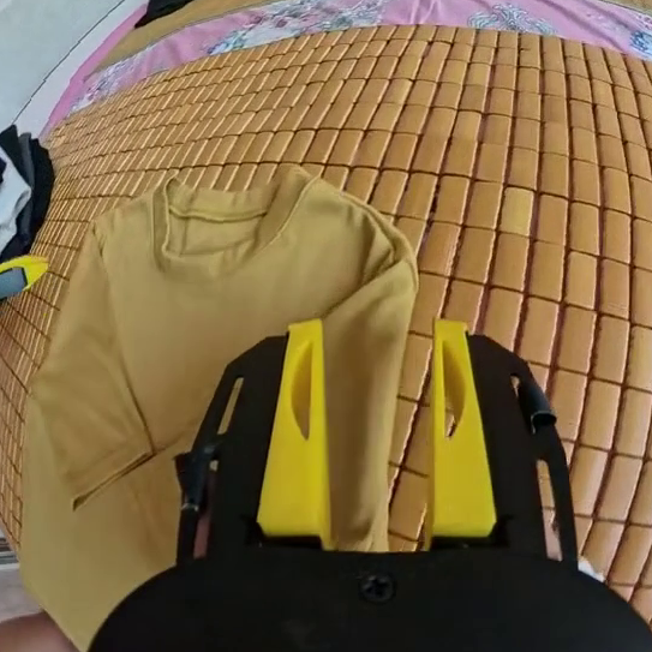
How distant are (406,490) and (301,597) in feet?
0.448

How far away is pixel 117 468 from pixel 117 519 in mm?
44

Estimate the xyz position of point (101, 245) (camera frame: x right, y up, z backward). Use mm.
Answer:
(-261, 90, -339)

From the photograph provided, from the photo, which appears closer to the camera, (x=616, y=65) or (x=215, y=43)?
(x=616, y=65)

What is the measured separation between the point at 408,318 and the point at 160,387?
195mm

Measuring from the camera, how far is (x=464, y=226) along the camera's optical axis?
0.628 feet

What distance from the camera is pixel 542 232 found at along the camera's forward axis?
6.74 inches

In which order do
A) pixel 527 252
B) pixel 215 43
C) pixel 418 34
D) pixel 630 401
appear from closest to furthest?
pixel 630 401, pixel 527 252, pixel 418 34, pixel 215 43

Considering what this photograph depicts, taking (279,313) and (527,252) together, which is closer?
(527,252)

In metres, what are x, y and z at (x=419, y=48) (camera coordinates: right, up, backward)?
(0.082, 0.274, -0.255)

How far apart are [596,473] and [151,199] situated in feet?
1.427

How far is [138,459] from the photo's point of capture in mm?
237

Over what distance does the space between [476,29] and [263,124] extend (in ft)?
0.803

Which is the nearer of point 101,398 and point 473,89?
point 473,89

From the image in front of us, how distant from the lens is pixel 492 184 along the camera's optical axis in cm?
19.1

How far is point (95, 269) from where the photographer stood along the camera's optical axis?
0.330 metres

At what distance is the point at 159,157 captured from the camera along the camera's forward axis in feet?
1.143

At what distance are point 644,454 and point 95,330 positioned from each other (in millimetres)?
444

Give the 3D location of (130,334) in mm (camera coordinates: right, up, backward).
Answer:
(-176, -8, -277)

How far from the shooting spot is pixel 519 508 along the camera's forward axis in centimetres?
5.4

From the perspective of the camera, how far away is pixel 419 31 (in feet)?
0.866

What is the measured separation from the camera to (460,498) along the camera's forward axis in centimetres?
5.9

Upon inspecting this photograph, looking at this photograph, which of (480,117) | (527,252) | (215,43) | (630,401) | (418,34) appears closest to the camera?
(630,401)
